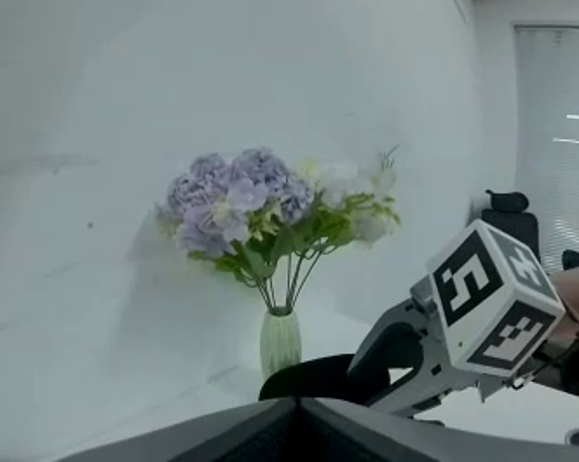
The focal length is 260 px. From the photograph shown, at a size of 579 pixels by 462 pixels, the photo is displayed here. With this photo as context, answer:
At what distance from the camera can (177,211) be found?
0.252 meters

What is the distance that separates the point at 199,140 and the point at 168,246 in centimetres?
13.2

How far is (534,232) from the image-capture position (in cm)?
130.2

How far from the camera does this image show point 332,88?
18.12 inches

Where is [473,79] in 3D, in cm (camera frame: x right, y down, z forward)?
(101.9, -89.6, 122.7)

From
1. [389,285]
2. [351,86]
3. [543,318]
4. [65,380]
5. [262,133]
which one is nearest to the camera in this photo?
[543,318]

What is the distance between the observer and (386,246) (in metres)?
0.682

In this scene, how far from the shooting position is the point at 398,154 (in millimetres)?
667

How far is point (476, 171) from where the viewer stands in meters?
1.441

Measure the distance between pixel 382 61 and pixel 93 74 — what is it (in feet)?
1.966

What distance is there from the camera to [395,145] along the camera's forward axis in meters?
0.650

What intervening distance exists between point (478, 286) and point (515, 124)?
1951mm

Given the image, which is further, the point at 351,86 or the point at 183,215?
the point at 351,86

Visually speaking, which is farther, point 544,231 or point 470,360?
point 544,231

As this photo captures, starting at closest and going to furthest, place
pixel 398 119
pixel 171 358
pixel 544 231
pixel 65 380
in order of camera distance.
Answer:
1. pixel 65 380
2. pixel 171 358
3. pixel 398 119
4. pixel 544 231

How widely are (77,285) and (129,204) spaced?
3.92 inches

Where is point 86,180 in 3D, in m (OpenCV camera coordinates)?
(-0.199, -0.055, 0.226)

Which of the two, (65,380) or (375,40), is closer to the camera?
(65,380)

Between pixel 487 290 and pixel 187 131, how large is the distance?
32.5 centimetres

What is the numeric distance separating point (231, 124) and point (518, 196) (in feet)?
6.107

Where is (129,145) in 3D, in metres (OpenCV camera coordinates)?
(-0.166, -0.093, 0.253)

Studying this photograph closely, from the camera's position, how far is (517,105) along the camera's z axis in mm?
1324

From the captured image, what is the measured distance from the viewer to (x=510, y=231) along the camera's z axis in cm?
132.6
